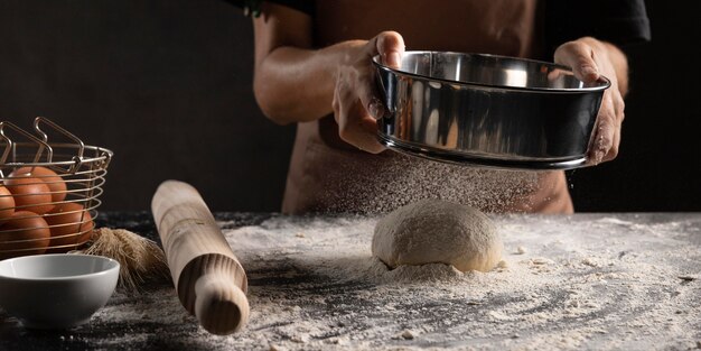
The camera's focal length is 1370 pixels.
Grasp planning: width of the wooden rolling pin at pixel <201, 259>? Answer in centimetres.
About 6.0 cm.
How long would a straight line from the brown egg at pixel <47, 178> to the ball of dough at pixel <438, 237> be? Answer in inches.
About 16.2 in apart.
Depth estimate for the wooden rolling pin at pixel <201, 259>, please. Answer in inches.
Its depth is about 50.0 in.
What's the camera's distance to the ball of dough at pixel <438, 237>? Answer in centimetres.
Its depth is about 141.5 cm.
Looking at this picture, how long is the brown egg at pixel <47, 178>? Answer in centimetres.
Roughly 5.5 cm.
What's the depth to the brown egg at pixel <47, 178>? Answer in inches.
It's about 56.2 in away.
